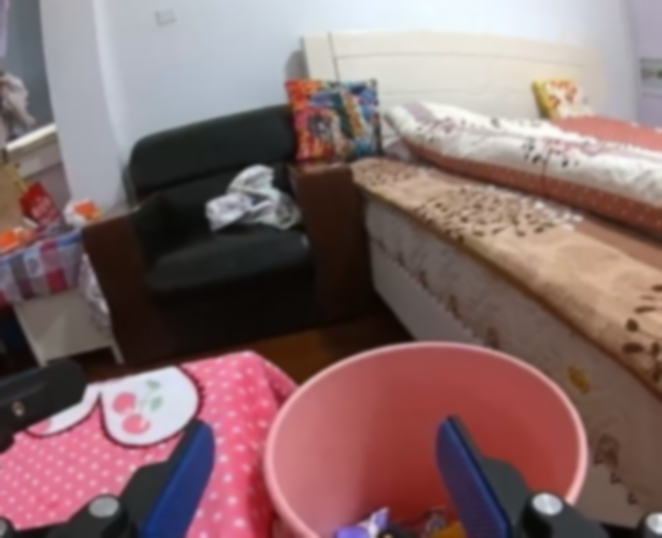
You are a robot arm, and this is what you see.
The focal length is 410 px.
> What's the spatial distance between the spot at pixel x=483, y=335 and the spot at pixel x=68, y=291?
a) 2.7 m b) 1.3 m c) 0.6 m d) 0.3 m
b
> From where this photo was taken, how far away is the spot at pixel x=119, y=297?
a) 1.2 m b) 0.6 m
a
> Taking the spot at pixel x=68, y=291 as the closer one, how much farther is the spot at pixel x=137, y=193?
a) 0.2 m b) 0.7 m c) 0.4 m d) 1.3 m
c
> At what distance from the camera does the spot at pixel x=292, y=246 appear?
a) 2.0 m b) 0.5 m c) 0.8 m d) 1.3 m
d
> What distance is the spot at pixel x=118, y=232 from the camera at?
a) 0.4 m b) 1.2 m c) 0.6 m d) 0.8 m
b
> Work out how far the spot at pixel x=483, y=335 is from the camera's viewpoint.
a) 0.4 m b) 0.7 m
b
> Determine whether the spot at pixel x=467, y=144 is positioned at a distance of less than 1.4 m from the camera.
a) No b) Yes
b
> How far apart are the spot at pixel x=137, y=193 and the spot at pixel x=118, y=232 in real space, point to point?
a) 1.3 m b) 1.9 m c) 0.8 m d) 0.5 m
d
